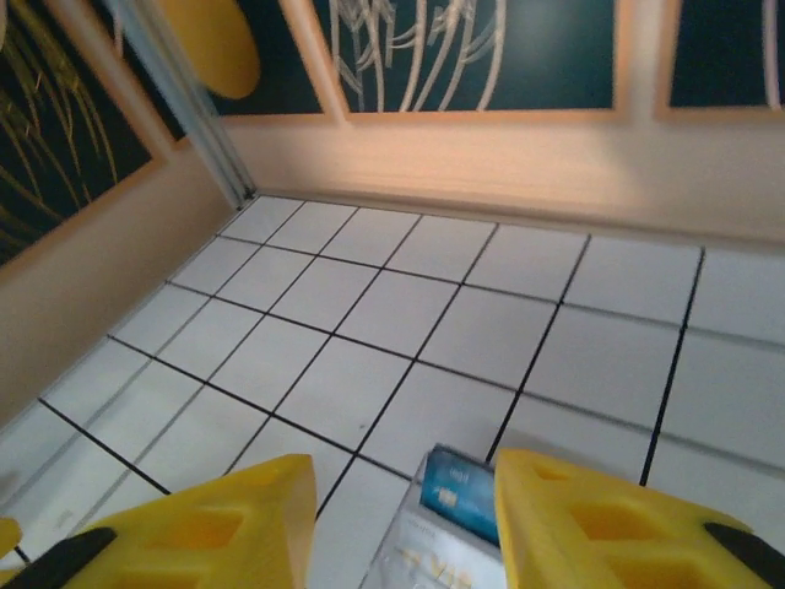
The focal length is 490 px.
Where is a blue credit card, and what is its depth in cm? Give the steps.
Location: (456, 484)
Edges: (452, 522), (482, 462)
Span in pixels = √((482 − 452)² + (522 − 462)²) = 67 px
True span ≈ 3.9 cm
Depth = focal length × true span / span in pixels = 490 × 3.9 / 67 = 28.5 cm
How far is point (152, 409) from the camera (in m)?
0.49
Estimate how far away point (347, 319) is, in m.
0.50
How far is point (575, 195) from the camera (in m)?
0.50
